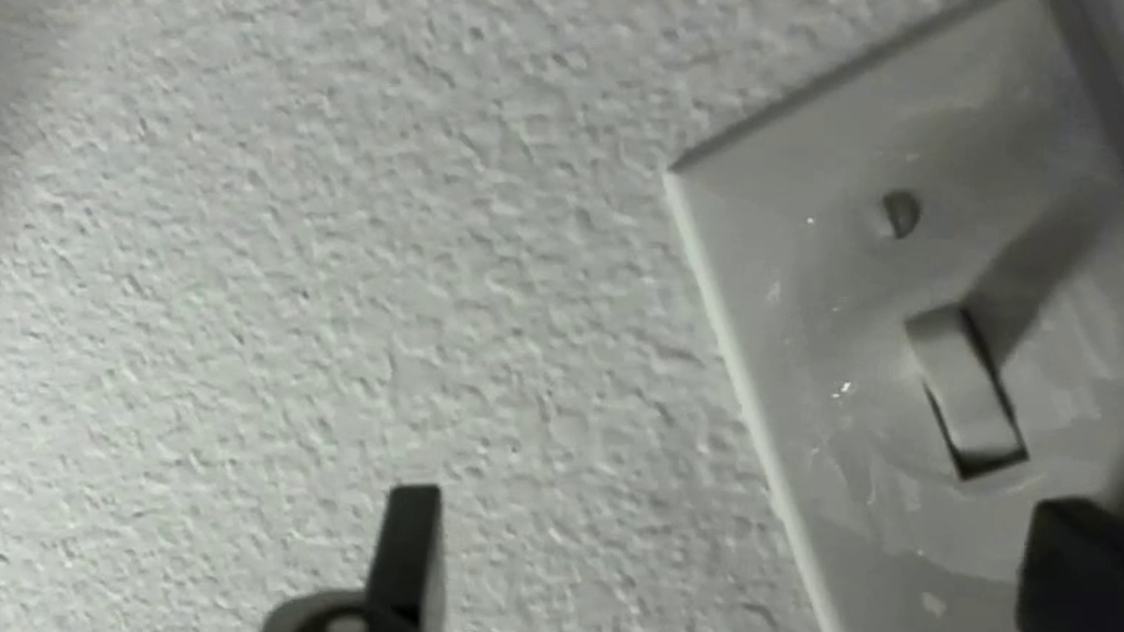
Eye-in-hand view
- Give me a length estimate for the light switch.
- 1.0 inches
